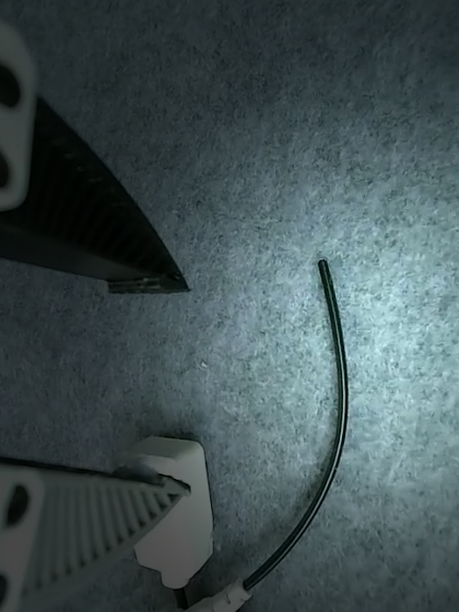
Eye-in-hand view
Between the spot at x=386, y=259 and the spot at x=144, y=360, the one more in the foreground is the spot at x=386, y=259.
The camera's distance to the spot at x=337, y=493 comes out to 0.17 m.
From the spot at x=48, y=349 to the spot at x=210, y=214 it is 0.11 m.
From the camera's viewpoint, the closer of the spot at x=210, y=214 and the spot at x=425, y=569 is the spot at x=425, y=569.
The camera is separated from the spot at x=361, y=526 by 0.16 m.
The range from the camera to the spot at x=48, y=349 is 0.24 m.
